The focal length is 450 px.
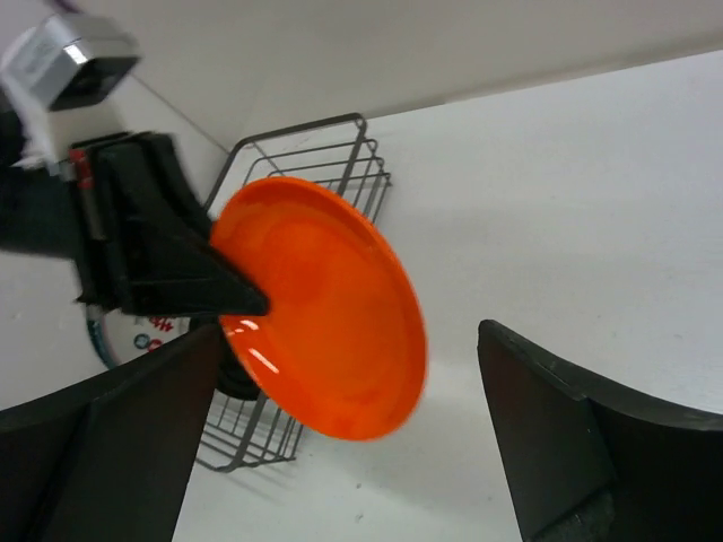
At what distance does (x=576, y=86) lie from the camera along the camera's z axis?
497 millimetres

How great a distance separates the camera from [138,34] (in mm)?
691

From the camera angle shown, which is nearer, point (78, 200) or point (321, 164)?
point (78, 200)

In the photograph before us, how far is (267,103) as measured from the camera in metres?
0.752

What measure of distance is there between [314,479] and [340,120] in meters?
0.408

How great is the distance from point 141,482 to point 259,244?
0.166 meters

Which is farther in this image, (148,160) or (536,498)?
(148,160)

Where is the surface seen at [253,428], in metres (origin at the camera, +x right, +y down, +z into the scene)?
(-0.103, 0.145, 0.417)

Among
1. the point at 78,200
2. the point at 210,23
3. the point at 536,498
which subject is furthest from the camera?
the point at 210,23

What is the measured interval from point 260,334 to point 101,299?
0.307 feet

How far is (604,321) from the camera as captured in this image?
1.214ft

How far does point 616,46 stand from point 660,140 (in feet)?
0.405

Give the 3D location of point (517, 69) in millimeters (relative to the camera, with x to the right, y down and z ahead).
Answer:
(184, -244, 528)

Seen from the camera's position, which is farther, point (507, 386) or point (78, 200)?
point (78, 200)

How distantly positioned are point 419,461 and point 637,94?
423mm

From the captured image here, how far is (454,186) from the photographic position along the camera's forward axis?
53.0 cm

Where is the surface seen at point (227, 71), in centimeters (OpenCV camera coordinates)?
(-21.7, -32.3, 70.6)

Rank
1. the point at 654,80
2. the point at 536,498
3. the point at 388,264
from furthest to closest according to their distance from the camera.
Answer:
the point at 654,80, the point at 388,264, the point at 536,498

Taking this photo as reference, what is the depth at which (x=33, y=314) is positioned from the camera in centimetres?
69.7

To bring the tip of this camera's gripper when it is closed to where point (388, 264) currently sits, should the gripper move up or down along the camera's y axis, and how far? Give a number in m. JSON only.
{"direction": "up", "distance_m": 0.023}

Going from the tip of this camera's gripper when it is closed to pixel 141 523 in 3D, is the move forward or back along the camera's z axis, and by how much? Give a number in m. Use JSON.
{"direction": "back", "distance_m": 0.053}

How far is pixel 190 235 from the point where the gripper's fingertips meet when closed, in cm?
14.7

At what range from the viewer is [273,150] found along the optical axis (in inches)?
32.02

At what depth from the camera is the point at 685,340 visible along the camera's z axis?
33.3cm

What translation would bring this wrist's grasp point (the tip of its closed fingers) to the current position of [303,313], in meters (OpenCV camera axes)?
(-0.029, 0.003, 0.107)

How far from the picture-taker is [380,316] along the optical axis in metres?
0.220

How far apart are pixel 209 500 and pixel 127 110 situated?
667 mm
